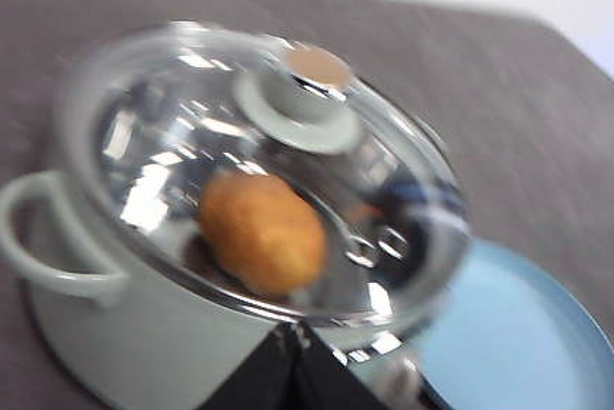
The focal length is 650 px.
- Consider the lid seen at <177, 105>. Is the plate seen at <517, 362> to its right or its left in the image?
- Right.
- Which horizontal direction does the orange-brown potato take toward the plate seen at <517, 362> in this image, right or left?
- Right.
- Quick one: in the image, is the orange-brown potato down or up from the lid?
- Down.
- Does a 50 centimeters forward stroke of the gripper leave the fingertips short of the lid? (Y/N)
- N.
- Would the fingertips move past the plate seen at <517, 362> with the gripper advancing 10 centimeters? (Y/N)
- N.
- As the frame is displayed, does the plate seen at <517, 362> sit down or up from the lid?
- Down.
